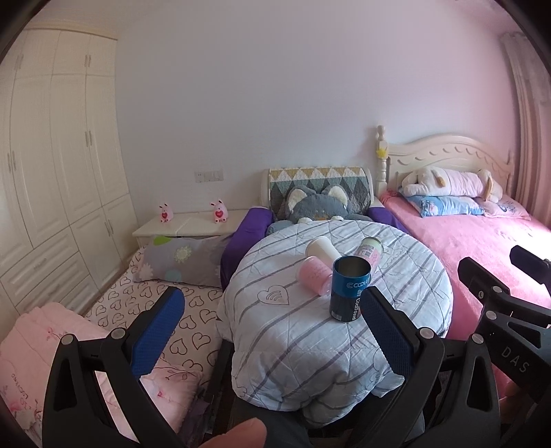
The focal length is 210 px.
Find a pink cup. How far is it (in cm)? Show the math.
Position in the image: (312, 274)
Edge pixels: (308, 288), (325, 264)
Size in the image = √((325 - 308)² + (288 - 264)²) = 29 px
Real size ≈ 5.9 cm
Distance from the camera = focal length × real size / size in the image = 210 × 5.9 / 29 = 42.7 cm
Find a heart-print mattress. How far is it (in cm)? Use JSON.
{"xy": [192, 347], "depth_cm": 76.1}
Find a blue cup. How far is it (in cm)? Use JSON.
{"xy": [349, 268], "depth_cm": 36.1}
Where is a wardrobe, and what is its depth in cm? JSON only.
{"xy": [90, 234], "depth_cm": 130.7}
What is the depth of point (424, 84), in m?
1.018
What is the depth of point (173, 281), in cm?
117.0
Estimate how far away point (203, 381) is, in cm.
62.3
